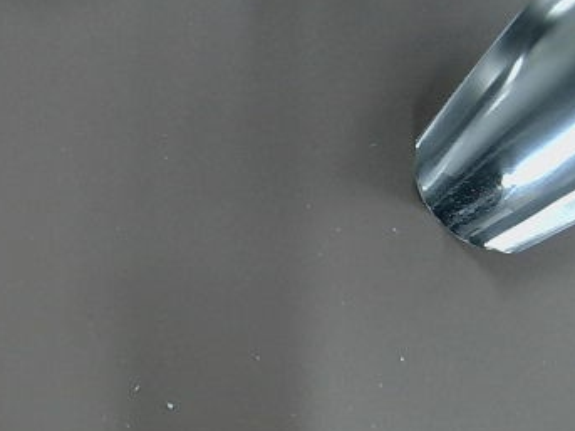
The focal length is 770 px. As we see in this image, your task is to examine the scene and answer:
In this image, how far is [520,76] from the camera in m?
0.36

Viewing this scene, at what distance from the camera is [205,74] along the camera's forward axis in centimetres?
40.1

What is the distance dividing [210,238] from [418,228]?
103 millimetres

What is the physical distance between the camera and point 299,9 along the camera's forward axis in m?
0.40

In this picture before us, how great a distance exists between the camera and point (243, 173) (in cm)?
39.5

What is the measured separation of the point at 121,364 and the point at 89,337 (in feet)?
0.07

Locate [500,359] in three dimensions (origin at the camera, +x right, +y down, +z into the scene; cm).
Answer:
(10.1, 6.9, 37.7)

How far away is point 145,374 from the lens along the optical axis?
391mm

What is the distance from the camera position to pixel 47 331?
1.303 ft

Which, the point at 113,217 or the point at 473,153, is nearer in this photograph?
the point at 473,153

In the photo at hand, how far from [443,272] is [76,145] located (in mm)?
199

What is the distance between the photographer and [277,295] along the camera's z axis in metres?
0.39

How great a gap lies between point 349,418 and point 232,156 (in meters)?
0.14

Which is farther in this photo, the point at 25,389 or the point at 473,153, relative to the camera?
the point at 25,389

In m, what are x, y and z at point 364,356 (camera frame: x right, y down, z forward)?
(0.038, 0.069, 0.382)

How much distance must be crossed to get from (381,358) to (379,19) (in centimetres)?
16.8

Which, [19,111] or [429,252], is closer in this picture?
[429,252]

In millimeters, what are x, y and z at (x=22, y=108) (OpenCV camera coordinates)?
(-142, -58, 409)

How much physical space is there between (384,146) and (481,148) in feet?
0.16

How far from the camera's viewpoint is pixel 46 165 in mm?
405

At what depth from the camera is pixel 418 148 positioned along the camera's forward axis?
0.37 meters
